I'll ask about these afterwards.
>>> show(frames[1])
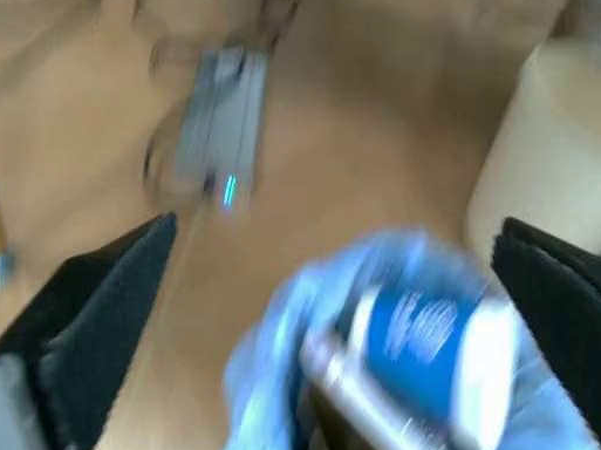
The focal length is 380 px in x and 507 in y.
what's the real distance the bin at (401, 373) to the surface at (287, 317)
98mm

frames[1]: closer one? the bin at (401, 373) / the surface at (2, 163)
the bin at (401, 373)

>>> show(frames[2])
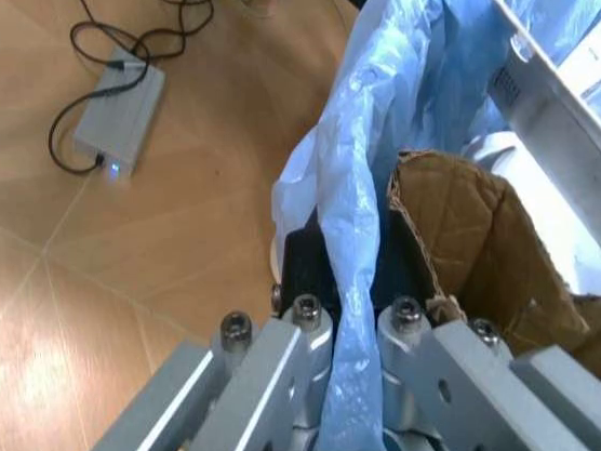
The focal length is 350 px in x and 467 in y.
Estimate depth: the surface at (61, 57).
926mm

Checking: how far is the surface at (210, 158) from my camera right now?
1031mm

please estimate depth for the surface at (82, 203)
834mm

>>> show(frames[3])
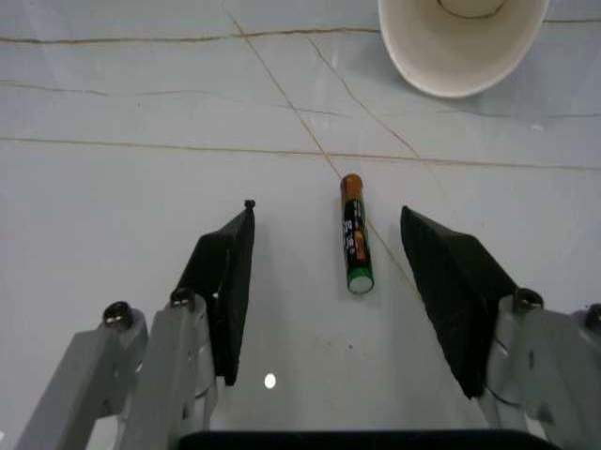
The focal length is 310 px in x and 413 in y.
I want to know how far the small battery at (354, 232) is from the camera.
121mm

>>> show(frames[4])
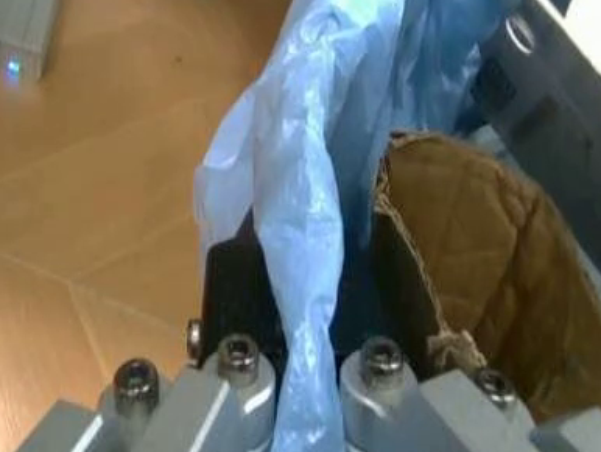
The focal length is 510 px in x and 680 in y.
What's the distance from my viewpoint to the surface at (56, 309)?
623mm

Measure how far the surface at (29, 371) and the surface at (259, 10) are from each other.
646mm

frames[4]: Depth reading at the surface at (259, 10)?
976mm

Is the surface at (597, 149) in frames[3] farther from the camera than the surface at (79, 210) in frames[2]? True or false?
false

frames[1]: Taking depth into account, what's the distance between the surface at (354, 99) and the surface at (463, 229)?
323mm

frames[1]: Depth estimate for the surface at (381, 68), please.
943mm

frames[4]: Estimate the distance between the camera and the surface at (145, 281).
692mm

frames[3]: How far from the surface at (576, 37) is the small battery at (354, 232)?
243mm

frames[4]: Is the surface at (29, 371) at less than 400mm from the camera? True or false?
false

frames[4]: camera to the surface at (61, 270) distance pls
642mm

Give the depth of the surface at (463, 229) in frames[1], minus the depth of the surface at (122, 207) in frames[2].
-163mm

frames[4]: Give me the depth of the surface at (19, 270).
616mm

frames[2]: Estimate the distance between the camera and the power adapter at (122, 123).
898mm

